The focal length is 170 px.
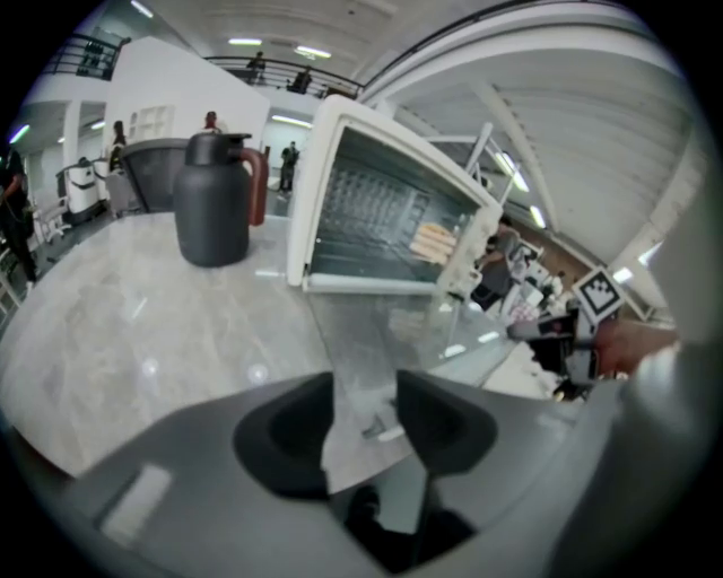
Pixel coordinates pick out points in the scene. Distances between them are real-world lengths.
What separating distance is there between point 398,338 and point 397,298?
112mm

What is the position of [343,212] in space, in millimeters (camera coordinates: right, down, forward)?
(-53, -216, 446)

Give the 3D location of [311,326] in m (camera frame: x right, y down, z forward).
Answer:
(-0.071, 0.050, 0.225)

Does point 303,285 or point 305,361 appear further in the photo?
point 303,285

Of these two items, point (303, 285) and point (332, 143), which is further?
point (303, 285)

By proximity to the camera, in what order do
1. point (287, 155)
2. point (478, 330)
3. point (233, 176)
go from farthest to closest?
point (287, 155)
point (478, 330)
point (233, 176)

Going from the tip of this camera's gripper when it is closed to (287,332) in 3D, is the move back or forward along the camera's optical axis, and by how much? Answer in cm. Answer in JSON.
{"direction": "forward", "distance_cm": 9.4}

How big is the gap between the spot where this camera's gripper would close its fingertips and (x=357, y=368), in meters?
0.10

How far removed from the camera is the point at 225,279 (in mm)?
232

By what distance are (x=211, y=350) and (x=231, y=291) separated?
0.10m

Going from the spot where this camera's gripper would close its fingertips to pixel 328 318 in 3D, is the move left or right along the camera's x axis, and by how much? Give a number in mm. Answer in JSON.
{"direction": "left", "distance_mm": 60}

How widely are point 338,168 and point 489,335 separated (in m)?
0.56

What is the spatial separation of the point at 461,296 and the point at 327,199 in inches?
18.27

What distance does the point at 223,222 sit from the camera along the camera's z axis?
0.21 meters

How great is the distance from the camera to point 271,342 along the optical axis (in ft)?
0.60

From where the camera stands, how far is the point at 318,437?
0.243 feet

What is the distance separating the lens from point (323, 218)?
43.7 cm

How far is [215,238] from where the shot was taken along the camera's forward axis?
212mm

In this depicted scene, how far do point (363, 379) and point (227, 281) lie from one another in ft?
0.83

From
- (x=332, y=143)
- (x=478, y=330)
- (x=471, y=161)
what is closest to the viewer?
(x=332, y=143)

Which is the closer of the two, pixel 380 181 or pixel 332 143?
pixel 332 143

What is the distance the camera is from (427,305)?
1.232 feet

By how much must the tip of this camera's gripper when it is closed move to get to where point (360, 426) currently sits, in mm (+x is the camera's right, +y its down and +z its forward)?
(-10, 82, 32)

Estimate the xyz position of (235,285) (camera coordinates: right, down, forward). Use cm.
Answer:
(-20.1, -0.8, 23.2)

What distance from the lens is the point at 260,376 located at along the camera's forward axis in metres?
0.15

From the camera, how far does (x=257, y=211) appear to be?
0.21 m

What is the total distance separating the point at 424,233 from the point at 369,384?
32.0cm
